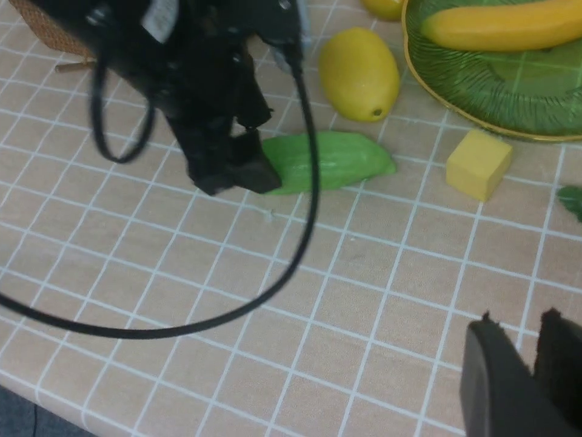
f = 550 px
Find the real distance, not the image one, between the lemon @ 359,73 and the surface at 237,350. Roughly is fine. Spell it out. -> Two hundred forty-two millimetres
If I'm looking through this camera, how far away is the lemon @ 359,73? Roughly is fine. Spell it out. -> Four hundred fifty-one millimetres
The surface at 539,198 — depth? Roughly is fine. Spell it out. -> Four hundred twenty millimetres
how far apart the surface at 539,198 and the surface at 539,181
Roughly is fine. Spell it out. -> Fifteen millimetres
